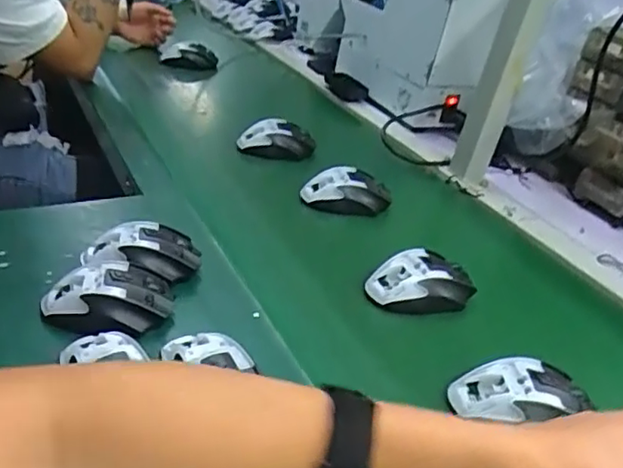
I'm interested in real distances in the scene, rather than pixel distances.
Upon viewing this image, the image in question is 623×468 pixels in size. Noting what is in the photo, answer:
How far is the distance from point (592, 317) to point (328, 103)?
0.653m

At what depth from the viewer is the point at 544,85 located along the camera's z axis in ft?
2.862

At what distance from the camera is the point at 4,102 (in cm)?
111.8

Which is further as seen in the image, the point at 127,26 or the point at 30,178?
the point at 127,26

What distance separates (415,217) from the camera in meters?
0.881

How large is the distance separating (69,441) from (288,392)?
0.341 ft

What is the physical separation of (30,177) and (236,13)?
0.741 meters

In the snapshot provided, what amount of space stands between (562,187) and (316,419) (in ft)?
2.591

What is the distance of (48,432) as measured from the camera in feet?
0.775

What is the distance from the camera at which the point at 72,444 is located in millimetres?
239

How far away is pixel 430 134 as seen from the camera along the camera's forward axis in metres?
1.081

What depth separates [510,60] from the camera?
2.798 feet

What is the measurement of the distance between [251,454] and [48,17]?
36.52 inches

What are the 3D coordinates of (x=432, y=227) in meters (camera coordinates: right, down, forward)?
(0.166, -0.007, 0.885)

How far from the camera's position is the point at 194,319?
0.567 m

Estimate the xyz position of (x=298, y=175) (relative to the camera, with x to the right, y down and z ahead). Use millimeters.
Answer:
(-24, -94, 983)

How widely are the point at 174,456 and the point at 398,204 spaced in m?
0.660

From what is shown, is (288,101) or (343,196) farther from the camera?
(288,101)

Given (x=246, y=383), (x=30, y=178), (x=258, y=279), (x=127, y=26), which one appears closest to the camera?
(x=246, y=383)

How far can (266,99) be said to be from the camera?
4.108ft

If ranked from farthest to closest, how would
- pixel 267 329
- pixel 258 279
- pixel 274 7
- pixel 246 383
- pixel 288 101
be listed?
1. pixel 274 7
2. pixel 288 101
3. pixel 258 279
4. pixel 267 329
5. pixel 246 383

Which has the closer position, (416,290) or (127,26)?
(416,290)

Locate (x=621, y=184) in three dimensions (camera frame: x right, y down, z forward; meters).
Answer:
(0.400, -0.063, 0.867)
